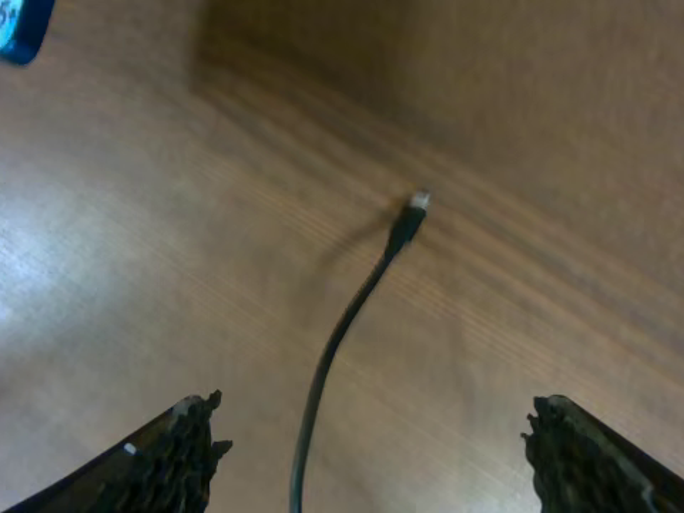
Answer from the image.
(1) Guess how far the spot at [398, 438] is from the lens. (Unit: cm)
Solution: 20
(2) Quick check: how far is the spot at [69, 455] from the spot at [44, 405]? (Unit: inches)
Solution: 1
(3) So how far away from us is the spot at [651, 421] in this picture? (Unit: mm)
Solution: 182
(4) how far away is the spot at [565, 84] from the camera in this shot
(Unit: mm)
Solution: 195
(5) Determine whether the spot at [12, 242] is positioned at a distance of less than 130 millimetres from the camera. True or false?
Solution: False.
